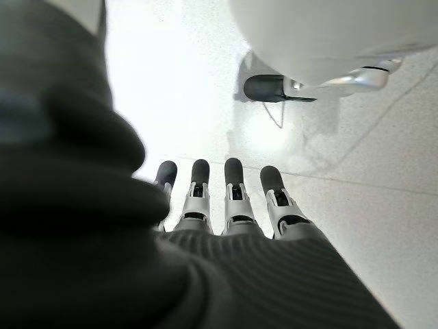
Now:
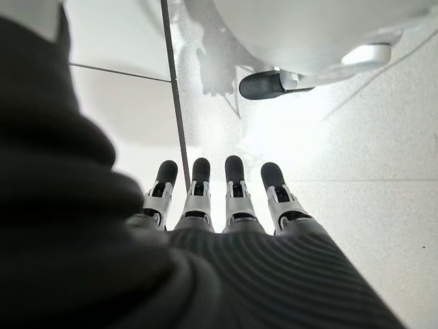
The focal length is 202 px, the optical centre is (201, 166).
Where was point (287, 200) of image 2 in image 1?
on the gripper
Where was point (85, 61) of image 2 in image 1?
out of view
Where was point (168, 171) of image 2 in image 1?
on the gripper
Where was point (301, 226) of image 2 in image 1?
on the gripper
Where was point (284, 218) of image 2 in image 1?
on the gripper
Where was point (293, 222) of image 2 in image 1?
on the gripper
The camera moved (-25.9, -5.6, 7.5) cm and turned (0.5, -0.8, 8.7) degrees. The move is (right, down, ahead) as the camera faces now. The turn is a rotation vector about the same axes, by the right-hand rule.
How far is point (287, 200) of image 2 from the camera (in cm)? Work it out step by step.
Same point in image 1: it moves with the camera, so can't triangulate
Estimated depth ≈ 9.6 cm
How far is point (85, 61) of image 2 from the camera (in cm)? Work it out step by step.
Same point in image 1: out of view, so can't triangulate
Estimated depth ≈ 24.6 cm
